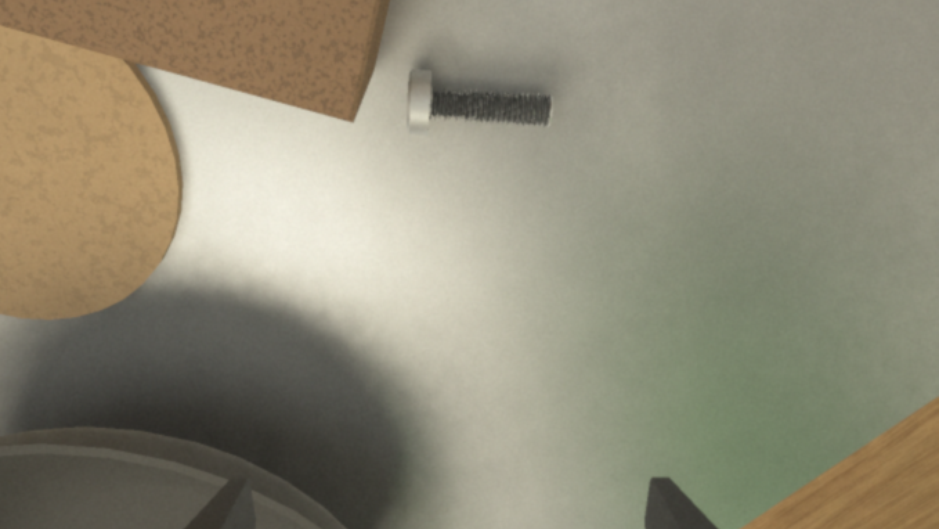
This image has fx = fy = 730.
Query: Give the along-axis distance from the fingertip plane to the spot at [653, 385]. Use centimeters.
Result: 9.3 centimeters in the pointing direction.
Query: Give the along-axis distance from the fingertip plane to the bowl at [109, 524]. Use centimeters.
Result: 9.2 centimeters in the pointing direction.
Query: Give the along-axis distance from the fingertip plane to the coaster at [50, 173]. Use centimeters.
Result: 8.3 centimeters in the pointing direction.
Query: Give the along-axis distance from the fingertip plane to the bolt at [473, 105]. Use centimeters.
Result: 7.6 centimeters in the pointing direction.
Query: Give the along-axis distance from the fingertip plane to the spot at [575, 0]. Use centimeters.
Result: 8.4 centimeters in the pointing direction.
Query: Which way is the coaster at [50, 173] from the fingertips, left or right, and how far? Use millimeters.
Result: 104 millimeters to the left, roughly.
